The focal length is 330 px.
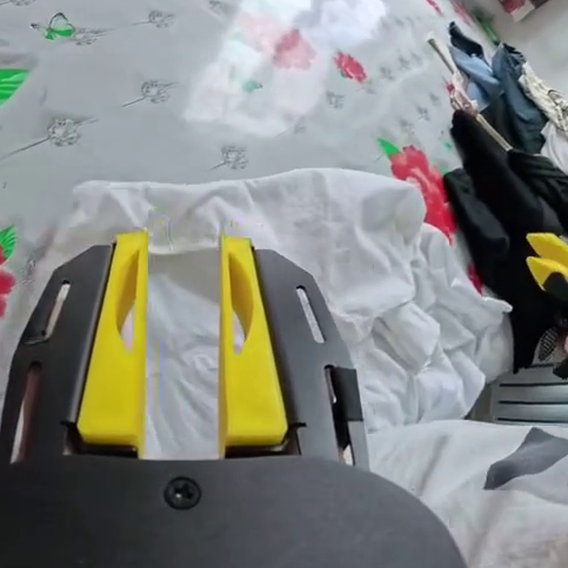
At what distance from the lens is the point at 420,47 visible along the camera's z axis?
770 millimetres

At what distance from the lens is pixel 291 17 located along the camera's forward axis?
0.479 metres

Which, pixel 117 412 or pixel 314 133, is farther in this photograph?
pixel 314 133

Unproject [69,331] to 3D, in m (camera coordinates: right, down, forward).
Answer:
(-0.053, 0.013, 0.071)

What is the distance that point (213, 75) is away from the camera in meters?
0.359

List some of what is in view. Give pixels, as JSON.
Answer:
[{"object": "white skirt", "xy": [352, 262]}]

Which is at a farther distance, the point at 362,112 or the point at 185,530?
the point at 362,112

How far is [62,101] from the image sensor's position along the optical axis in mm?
249

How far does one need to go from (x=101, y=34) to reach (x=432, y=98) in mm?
737

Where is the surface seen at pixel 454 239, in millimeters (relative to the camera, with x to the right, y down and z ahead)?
(329, -74, 603)

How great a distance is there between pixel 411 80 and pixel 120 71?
65.4 cm

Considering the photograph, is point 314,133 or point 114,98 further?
point 314,133

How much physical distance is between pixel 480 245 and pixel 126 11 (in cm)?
71.7

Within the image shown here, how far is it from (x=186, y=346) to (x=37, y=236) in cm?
16.8

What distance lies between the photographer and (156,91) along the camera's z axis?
0.312m

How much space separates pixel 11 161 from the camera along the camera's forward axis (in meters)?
0.217

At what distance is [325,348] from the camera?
89 mm

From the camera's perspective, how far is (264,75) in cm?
40.8
